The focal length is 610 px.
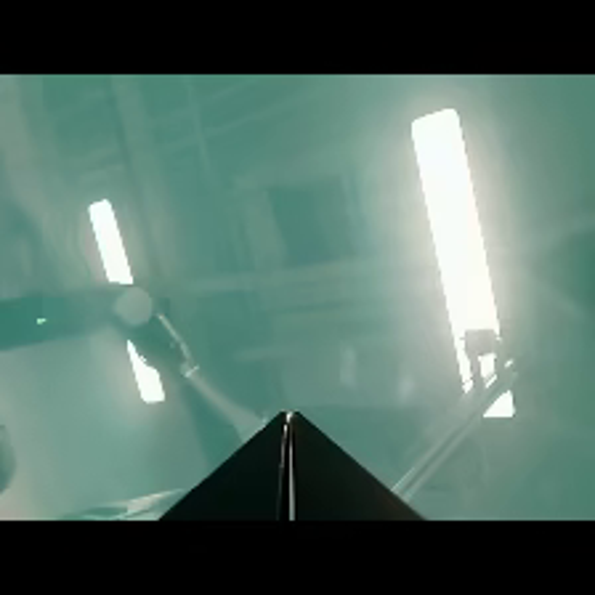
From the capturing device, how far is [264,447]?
0.541ft

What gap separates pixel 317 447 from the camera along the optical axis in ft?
0.54

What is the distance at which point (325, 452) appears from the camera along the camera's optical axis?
161mm

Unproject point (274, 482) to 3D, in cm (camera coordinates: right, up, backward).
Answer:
(0.4, -3.7, -14.7)

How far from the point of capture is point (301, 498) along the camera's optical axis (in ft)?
0.48

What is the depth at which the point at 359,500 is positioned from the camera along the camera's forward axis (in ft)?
0.44

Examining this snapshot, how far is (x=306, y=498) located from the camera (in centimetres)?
14.3

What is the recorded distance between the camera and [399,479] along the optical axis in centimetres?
30.8

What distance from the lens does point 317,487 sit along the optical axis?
14.1 centimetres

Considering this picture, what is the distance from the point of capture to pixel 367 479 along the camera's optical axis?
14.5cm

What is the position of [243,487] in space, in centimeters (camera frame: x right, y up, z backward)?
(-0.4, -3.6, -14.0)

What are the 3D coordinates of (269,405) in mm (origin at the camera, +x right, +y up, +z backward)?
(6, -42, -343)
